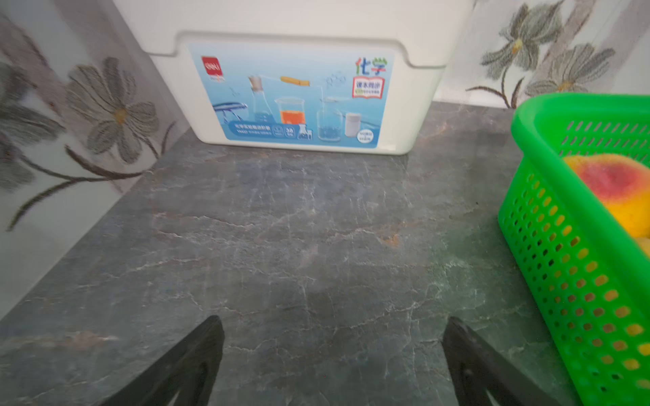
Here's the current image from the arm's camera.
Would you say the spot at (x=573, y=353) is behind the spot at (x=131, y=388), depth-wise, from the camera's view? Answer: Yes.
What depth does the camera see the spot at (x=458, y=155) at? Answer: About 27.8 cm.
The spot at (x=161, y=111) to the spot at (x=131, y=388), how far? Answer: About 35.6 cm.
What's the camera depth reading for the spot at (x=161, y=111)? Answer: About 31.8 cm.
